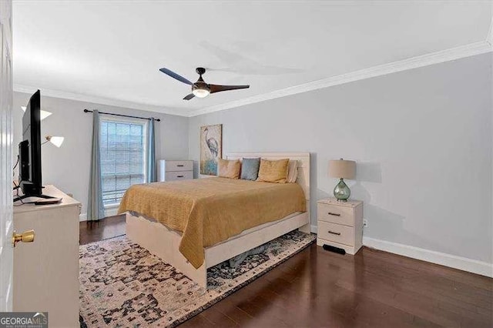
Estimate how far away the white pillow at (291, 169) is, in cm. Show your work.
Endpoints: (294, 159), (291, 182)
True span ≈ 38.5 cm
Span in the image = sqrt((294 - 291)^2 + (182 - 159)^2) = 23 px
Focal length ≈ 230 px
Distance = focal length * true span / span in the image = 230 * 38.5 / 23 = 385.0 cm
